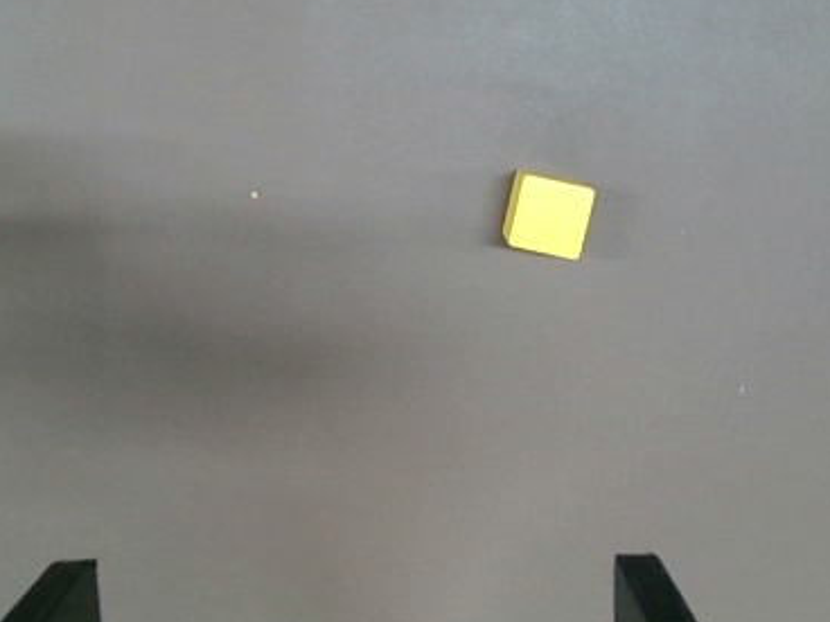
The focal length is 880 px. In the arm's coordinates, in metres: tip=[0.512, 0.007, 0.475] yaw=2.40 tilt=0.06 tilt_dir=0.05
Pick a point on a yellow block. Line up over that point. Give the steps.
Yellow block: pixel (549, 217)
Going straight down, the gripper lands at: (424, 231)
Error right in the picture ≈ 0.086 m
Error up in the picture ≈ 0.015 m
Picture right, in the arm's axes = (cos(yaw), sin(yaw)) = (cos(2.40), sin(2.40)) = (-0.737, 0.675)
Picture up, in the arm's axes = (-sin(yaw), cos(yaw)) = (-0.675, -0.737)
Move = error right × picture right + error up × picture up = 0.086 × (-0.737, 0.675) + 0.015 × (-0.675, -0.737) = (-0.074, 0.047) m
Target = tip + move = (0.512, 0.007) + (-0.074, 0.047) = (0.438, 0.054) m
Distance to move = √((-0.074)² + 0.047²) = 0.088 m
Lined up before moving (within 0.02 m)? 0.088 ≥ 0.02, so no
